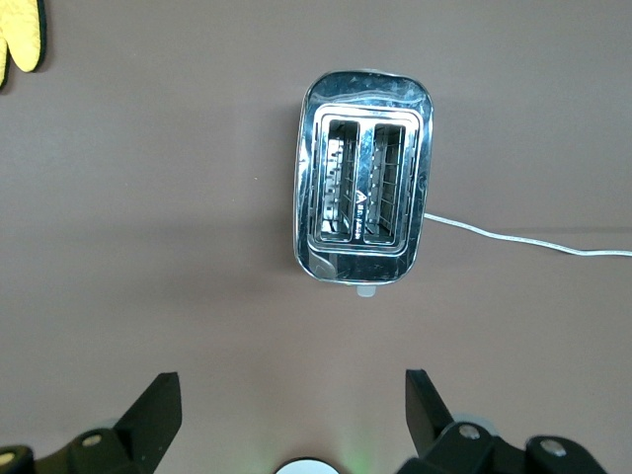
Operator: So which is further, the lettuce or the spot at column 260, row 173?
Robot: not visible
Operator: How far does the camera sit from the spot at column 86, row 373 in m?
Robot: 0.68
Operator: What distance separates the spot at column 489, row 331 from the toaster at column 363, row 192 in m?
Robot: 0.41
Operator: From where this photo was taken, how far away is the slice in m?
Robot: no slice in this image
